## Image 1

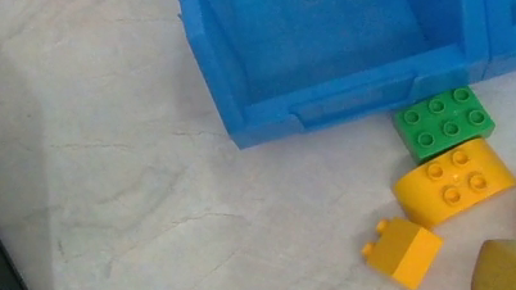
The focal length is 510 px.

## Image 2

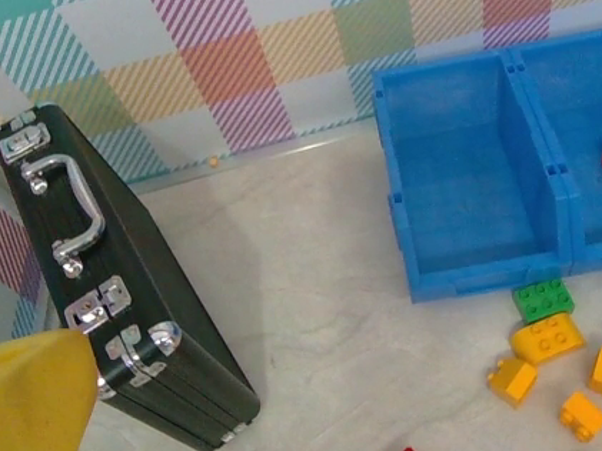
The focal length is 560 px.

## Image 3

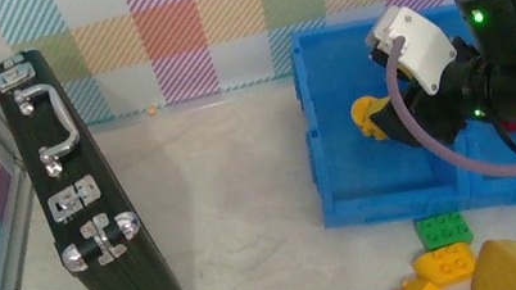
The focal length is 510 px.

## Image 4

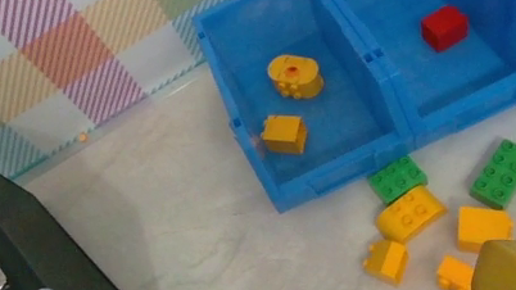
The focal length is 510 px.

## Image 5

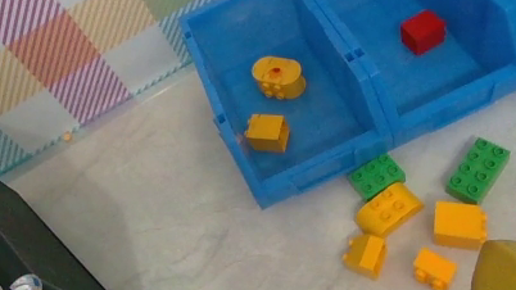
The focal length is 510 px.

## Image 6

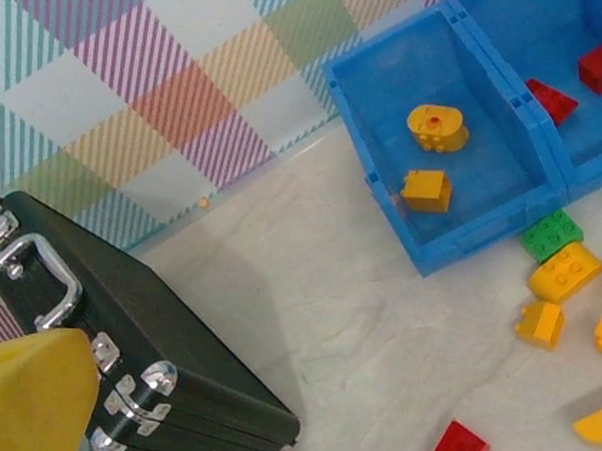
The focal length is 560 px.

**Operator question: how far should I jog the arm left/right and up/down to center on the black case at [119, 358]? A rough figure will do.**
Left 162 millimetres and down 209 millimetres

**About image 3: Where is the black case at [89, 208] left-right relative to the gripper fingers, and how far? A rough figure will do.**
Left 103 millimetres

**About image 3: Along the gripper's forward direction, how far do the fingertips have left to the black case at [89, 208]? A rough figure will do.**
253 millimetres

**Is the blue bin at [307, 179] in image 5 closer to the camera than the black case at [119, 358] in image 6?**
Nope

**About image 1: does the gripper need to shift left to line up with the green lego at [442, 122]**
Nope

